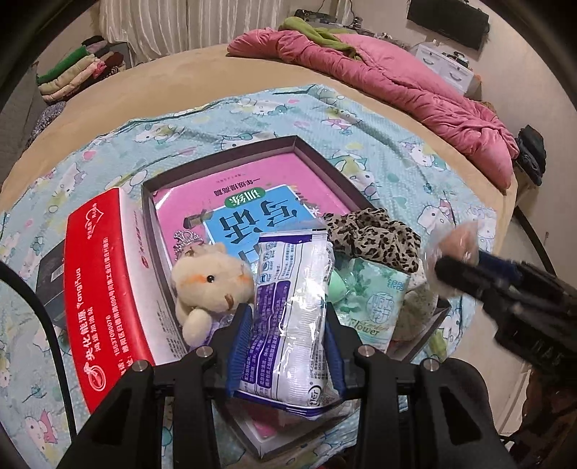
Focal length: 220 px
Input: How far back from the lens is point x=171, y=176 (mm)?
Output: 238 millimetres
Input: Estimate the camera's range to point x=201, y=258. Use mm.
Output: 144 millimetres
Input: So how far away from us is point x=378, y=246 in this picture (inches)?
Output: 6.9 inches
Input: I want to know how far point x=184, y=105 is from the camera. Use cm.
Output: 40.1 centimetres
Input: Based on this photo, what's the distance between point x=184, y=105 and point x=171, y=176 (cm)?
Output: 31.8 centimetres
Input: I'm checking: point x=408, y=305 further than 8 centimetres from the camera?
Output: Yes
